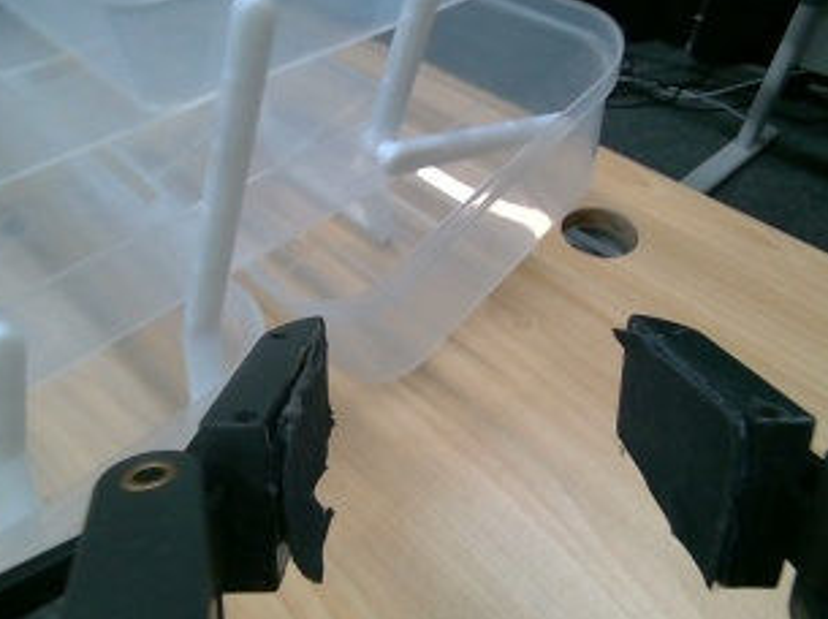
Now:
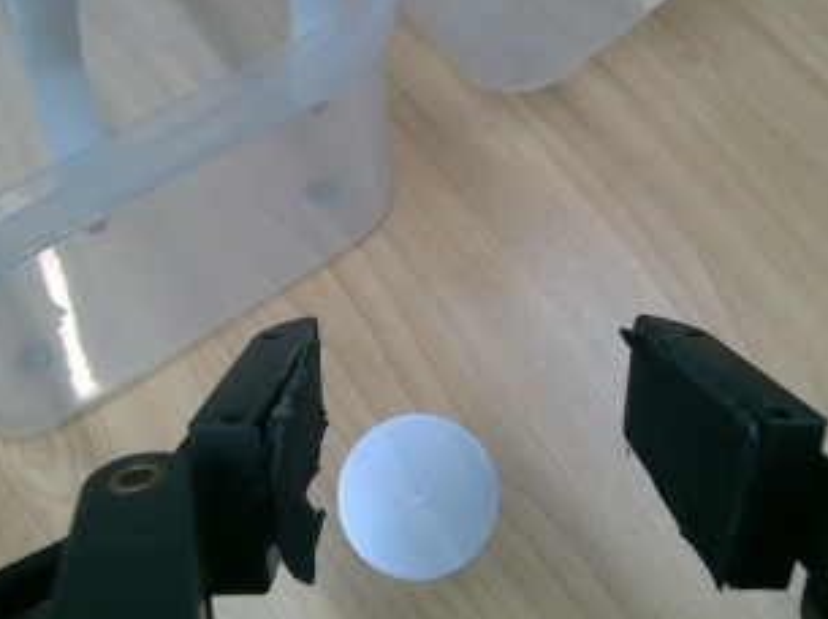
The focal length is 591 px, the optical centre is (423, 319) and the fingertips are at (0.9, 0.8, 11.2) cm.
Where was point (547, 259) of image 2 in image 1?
[435, 511]
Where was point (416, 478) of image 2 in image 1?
out of view
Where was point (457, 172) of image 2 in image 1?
[351, 449]
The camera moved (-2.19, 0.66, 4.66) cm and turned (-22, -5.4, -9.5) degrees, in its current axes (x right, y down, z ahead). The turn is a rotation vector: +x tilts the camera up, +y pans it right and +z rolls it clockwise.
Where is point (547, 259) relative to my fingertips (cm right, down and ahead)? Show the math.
Same point in image 1: (435, 511)
Lens distortion: small
With the camera's turn undone = (435, 511) rotated by (22, 5.4, 9.5) degrees = (477, 283)
Parallax in x = 477 - 547 = -70 px
Pixels from centre = 477 - 423 = 54 px
Depth = (focal length * move right - pixels from centre * move ahead) / parallax = (591 * (-2.19) - 54 * 4.66) / (-70) = (-1294.29 - 251.64) / (-70) = -1545.93 / (-70) = 22.1 cm
Right of the camera = (x - centre x) * depth / focal length = (547 - 423) * 22.1 / 591 = 4.6 cm
Down from the camera = (y - centre y) * depth / focal length = (259 - 319) * 22.1 / 591 = -2.2 cm
Offset = (right, down, depth) - fingertips = (4.6, -2.2, 22.1) - (0.9, 0.8, 11.2) = (3.7, -3.0, 10.9) cm
Would closing now pinch that exact spot? no
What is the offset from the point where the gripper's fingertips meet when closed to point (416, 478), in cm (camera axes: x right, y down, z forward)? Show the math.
Same point in image 1: out of view, so can't triangulate
Estimated depth: about 14.6 cm
Right of the camera = (x - centre x) * depth / focal length = (416 - 423) * 14.6 / 591 = -0.2 cm
Down from the camera = (y - centre y) * depth / focal length = (478 - 319) * 14.6 / 591 = 3.9 cm
Offset = (right, down, depth) - fingertips = (-0.2, 3.9, 14.6) - (0.9, 0.8, 11.2) = (-1.1, 3.1, 3.4) cm
Would closing now pinch that exact spot? no
